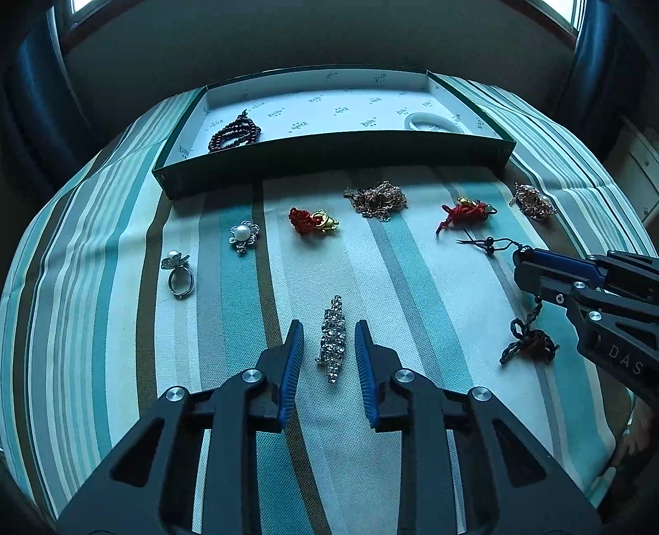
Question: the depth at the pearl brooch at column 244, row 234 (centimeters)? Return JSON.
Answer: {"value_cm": 15.3}

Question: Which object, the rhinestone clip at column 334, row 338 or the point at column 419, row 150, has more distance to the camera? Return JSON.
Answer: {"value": "point at column 419, row 150"}

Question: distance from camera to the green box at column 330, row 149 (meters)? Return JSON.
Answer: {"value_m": 0.171}

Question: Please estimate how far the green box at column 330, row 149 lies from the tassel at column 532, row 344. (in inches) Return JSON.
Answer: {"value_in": 7.6}

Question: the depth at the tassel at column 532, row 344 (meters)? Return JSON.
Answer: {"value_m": 0.115}

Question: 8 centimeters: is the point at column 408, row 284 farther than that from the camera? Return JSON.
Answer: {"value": true}

